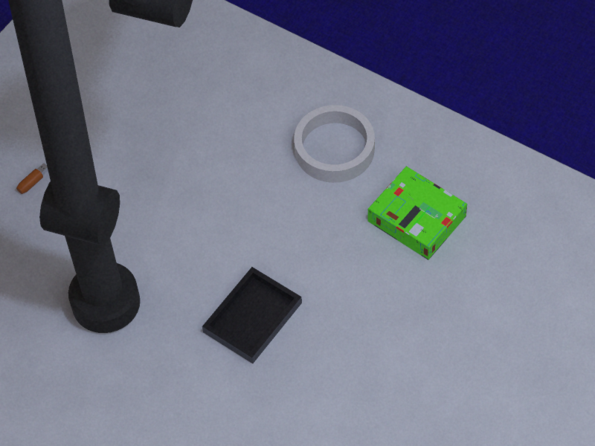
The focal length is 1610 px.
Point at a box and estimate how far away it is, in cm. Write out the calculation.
Location: (417, 212)
Opposite edges: (384, 191), (451, 234)
Size in pixels = sqrt((451 - 384)**2 + (234 - 191)**2) = 80 px
Real size ~ 9.0 cm
Distance from the camera = focal length * real size / size in pixels = 1610 * 9.0 / 80 = 181.1 cm
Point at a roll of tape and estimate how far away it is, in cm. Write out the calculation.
Location: (334, 117)
Opposite edges: (294, 143), (374, 143)
Size in pixels = 374 - 294 = 80 px
Real size ~ 9.2 cm
Distance from the camera = focal length * real size / size in pixels = 1610 * 9.2 / 80 = 185.1 cm
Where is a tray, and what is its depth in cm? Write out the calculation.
Location: (252, 314)
Opposite edges: (226, 347), (277, 282)
Size in pixels = sqrt((277 - 226)**2 + (347 - 282)**2) = 83 px
Real size ~ 9.4 cm
Distance from the camera = focal length * real size / size in pixels = 1610 * 9.4 / 83 = 182.3 cm
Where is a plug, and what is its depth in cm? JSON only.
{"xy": [32, 179], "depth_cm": 187.1}
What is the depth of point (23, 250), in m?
1.834
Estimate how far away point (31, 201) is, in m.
1.869
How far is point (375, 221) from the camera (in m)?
1.825
